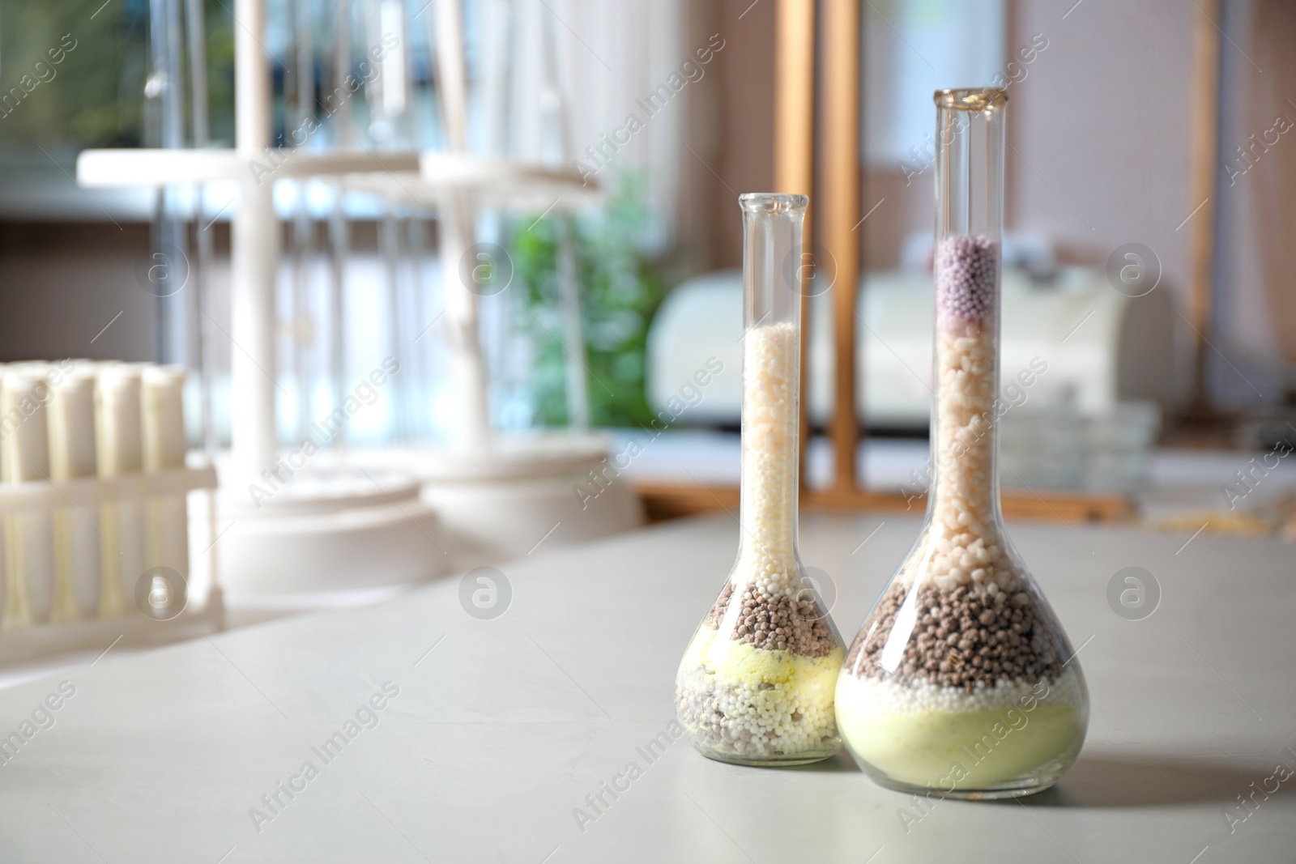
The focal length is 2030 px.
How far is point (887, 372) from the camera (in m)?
1.621
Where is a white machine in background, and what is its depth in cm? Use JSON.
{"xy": [901, 346], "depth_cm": 162.0}
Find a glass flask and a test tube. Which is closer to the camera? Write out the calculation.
Glass flask: at (965, 576), depth ~ 64.8 cm
Test tube: at (66, 469), depth ~ 99.6 cm
Depths: 64.8 < 99.6
Closer: glass flask
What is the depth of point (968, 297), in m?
0.653
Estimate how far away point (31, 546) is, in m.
0.972
